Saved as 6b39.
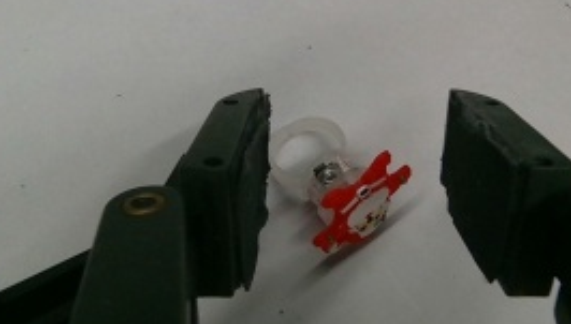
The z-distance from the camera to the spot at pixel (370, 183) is 102 millimetres.
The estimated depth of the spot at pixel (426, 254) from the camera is 117 millimetres.
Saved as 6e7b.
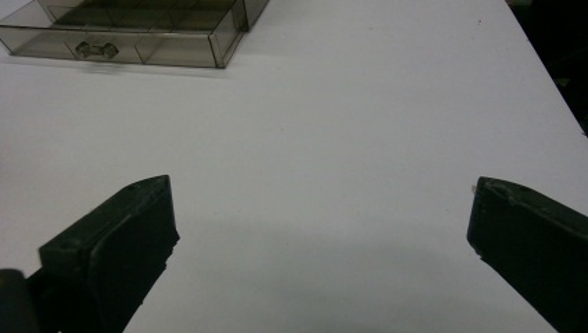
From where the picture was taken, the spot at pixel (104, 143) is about 203 millimetres away.
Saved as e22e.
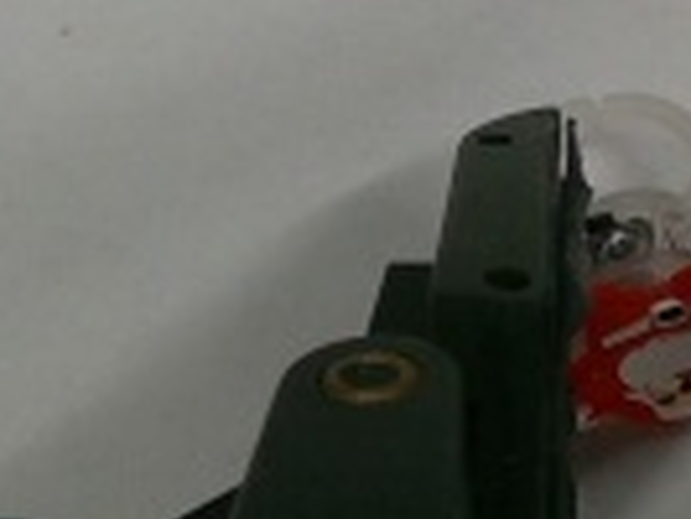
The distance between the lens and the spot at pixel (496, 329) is 76 millimetres.
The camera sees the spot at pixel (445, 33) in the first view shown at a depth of 143 millimetres.
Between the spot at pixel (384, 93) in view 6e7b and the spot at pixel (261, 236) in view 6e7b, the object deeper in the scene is the spot at pixel (384, 93) in view 6e7b.
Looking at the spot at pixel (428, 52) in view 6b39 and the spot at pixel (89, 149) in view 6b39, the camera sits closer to the spot at pixel (89, 149) in view 6b39.
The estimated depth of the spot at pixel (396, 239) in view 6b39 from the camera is 118 millimetres.
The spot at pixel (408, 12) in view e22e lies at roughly 122 millimetres from the camera.
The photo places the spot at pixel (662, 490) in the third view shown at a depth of 105 millimetres.
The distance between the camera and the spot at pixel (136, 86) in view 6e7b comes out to 246 millimetres.
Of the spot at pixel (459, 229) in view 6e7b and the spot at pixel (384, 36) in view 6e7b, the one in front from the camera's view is the spot at pixel (459, 229) in view 6e7b.
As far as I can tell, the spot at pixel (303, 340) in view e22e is 110 millimetres from the camera.
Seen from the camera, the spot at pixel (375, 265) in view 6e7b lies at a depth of 139 millimetres.
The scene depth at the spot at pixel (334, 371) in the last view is 74 millimetres.
